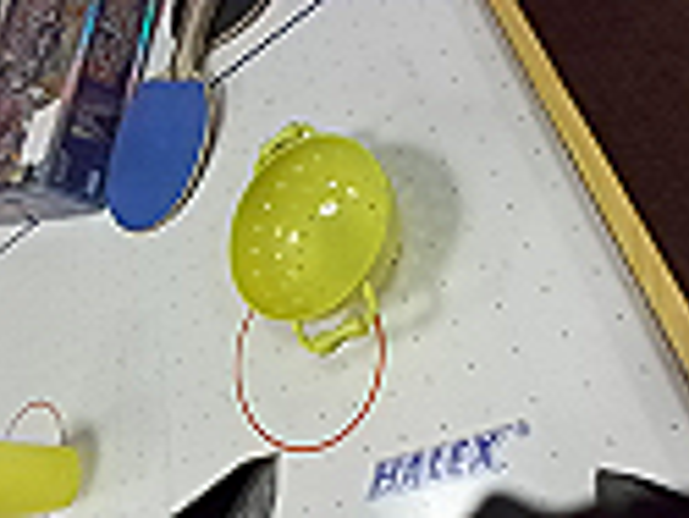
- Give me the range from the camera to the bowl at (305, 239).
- approx. 34.5cm
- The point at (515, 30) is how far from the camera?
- approx. 28.7cm
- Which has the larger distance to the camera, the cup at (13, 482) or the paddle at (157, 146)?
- the paddle
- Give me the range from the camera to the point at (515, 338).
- approx. 25.5cm
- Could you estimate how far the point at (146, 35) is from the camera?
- approx. 56.9cm
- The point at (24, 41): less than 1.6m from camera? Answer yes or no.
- yes
